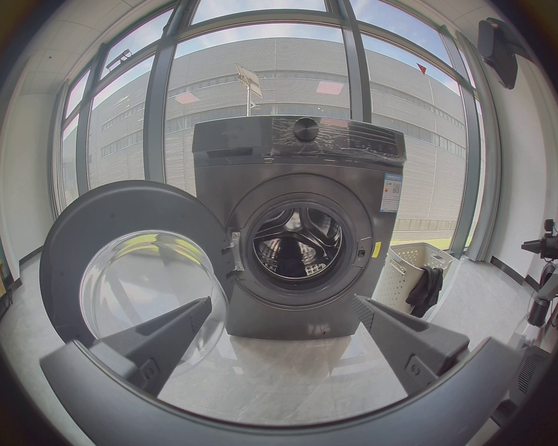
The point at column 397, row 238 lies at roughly 1.112 m from the camera.
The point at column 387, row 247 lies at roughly 0.417 m from the camera.
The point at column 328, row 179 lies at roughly 0.364 m from the camera.
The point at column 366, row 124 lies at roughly 0.316 m from the camera.
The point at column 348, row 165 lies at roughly 0.346 m from the camera.
